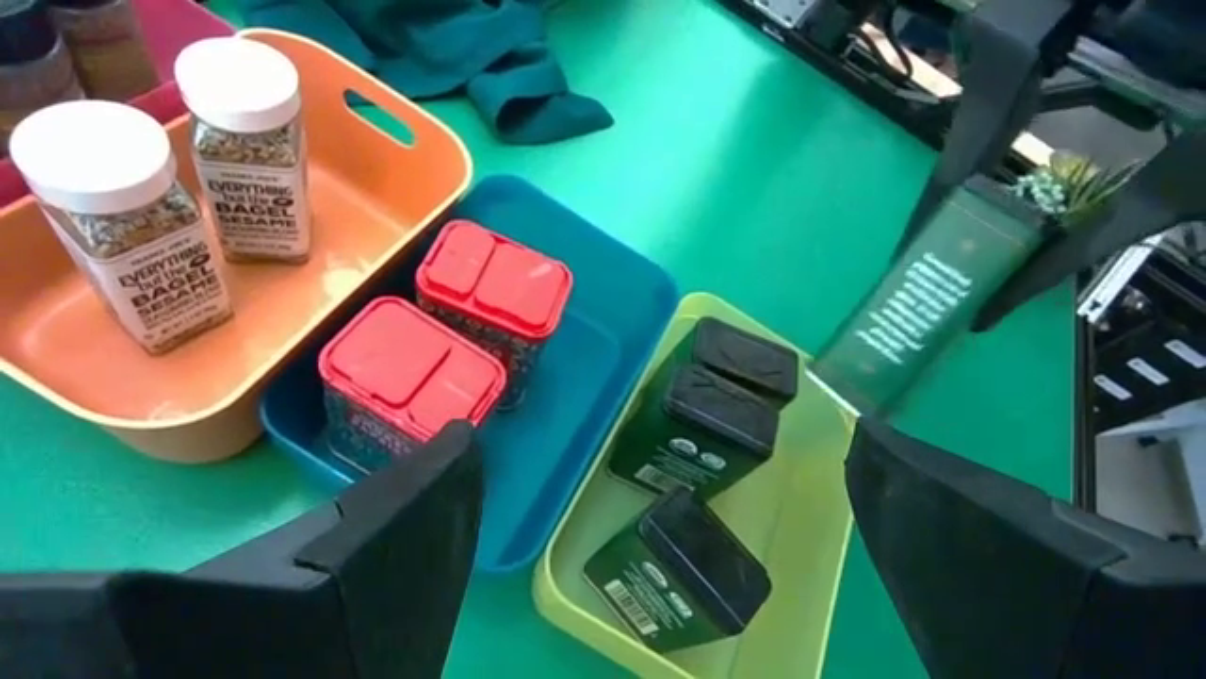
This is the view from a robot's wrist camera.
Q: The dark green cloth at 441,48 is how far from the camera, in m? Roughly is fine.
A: Depth: 0.44 metres.
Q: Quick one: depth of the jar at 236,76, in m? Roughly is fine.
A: That's 0.25 metres.
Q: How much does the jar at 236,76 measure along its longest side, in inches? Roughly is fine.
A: My estimate is 4 inches.
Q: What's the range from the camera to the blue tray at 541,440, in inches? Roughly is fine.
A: Maybe 14 inches.
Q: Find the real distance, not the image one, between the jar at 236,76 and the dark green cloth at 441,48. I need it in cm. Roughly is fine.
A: Close to 22 centimetres.
